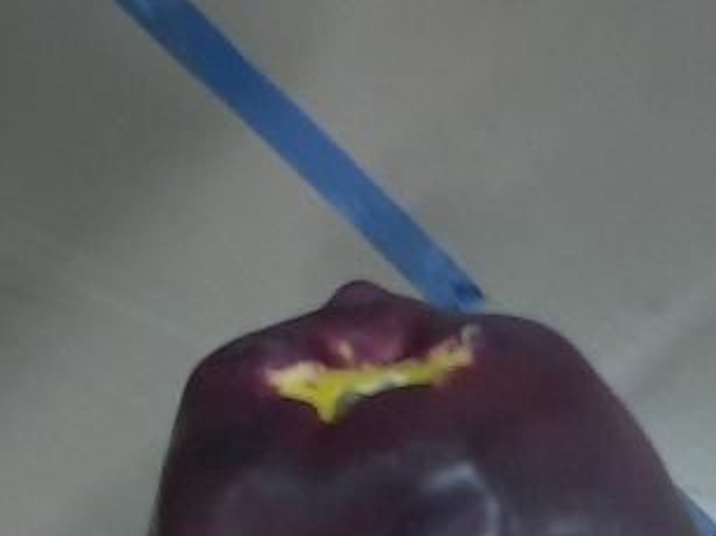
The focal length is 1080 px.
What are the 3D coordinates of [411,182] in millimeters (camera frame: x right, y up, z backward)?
(11, 18, -226)

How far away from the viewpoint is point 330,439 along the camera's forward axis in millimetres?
146

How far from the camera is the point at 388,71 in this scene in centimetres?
21.7

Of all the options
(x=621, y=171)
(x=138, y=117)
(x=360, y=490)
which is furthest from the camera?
(x=621, y=171)

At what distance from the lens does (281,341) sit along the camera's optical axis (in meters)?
0.16

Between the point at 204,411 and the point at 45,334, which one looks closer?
the point at 204,411

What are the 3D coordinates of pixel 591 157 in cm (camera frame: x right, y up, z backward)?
(5.0, 2.4, -23.0)

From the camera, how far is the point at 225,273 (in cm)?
22.6

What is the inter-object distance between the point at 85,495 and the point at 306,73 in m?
0.10

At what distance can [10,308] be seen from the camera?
0.22 m

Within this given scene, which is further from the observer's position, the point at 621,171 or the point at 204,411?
the point at 621,171

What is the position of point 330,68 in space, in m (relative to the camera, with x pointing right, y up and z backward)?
(-0.006, 0.040, -0.214)

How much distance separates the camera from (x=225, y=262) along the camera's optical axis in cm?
22.6

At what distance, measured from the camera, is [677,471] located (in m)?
0.26

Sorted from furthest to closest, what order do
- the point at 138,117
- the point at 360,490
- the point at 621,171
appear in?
1. the point at 621,171
2. the point at 138,117
3. the point at 360,490

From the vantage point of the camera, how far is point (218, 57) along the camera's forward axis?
210 mm

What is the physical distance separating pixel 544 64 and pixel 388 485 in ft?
0.37

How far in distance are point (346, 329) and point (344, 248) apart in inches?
2.74

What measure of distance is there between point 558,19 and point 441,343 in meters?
0.09

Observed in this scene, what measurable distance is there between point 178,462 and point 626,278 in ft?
0.41

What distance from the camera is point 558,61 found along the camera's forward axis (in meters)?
0.22

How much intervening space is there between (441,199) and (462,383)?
8.1 cm

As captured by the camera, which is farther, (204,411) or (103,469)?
(103,469)
